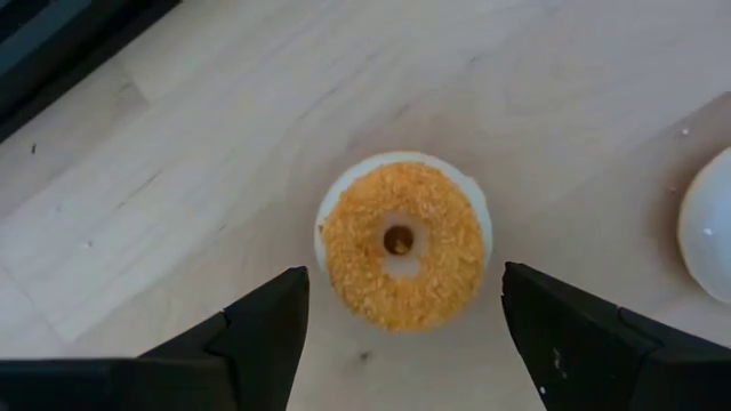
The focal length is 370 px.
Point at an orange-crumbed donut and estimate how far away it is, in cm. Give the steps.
Pixel: (415, 303)
Edges: (388, 165), (419, 329)
Span in pixels = sqrt((419 - 388)^2 + (329 - 165)^2) = 167 px
Physical span ≈ 5.0 cm
Distance from the camera = focal length * physical span / span in pixels = 370 * 5.0 / 167 = 11.1 cm
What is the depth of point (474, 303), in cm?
12.6
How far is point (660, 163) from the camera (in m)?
0.114
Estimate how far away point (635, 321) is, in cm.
6.8
